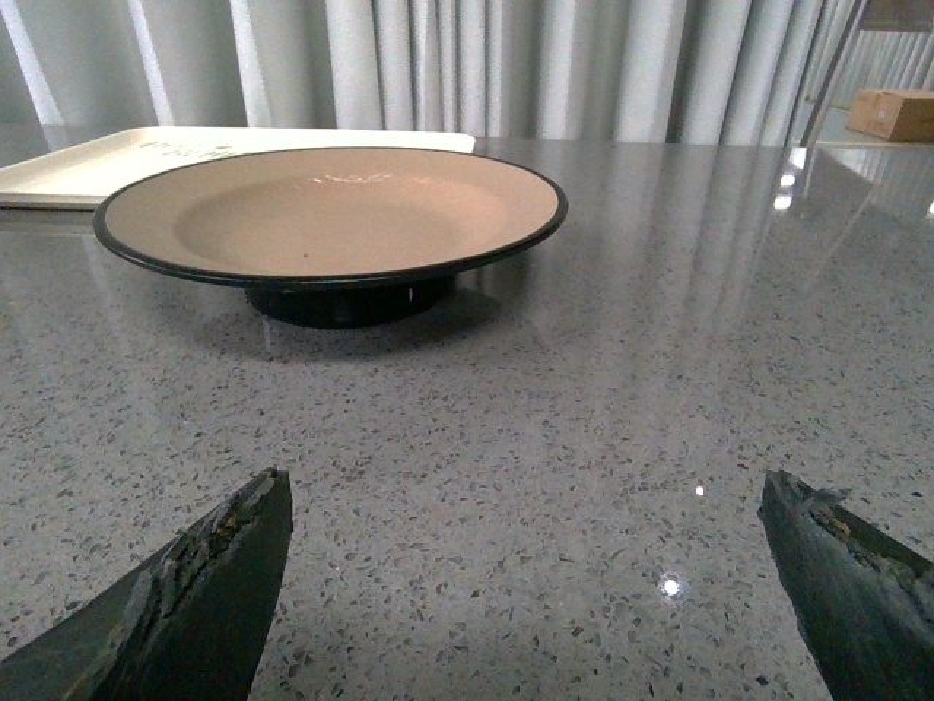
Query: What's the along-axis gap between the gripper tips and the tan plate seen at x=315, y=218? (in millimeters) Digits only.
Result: 260
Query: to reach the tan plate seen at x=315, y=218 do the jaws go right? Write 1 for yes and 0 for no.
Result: 0
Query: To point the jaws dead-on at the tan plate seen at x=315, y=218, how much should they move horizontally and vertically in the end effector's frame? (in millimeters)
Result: 98 to the left, then 30 down
